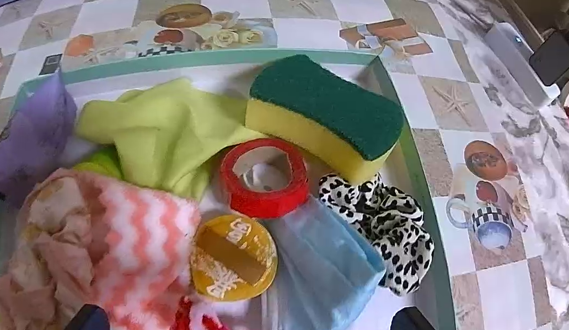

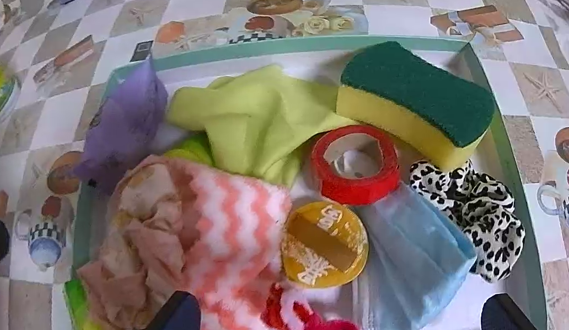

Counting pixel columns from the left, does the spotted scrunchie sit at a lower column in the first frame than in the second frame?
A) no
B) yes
B
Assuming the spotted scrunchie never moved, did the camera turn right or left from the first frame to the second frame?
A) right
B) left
B
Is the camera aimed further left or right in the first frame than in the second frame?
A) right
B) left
A
